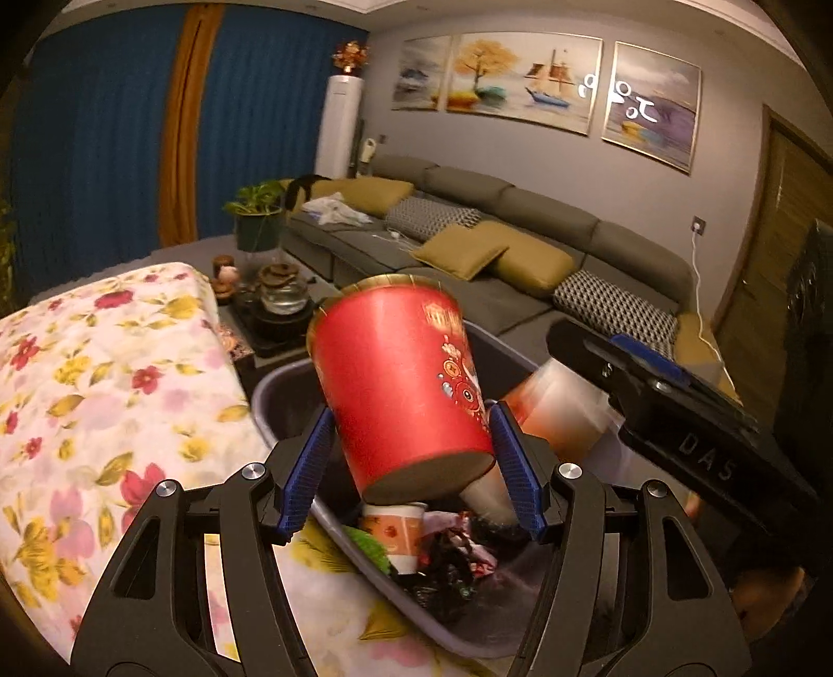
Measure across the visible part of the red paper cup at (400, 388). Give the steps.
True span ≈ 5.2 cm
Edges: (329, 406), (474, 370)
Span in the image = √((474 - 329)² + (406 - 370)²) = 149 px
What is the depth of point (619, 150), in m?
1.364
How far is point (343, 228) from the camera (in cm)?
196.4
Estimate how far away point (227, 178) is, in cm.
227.6
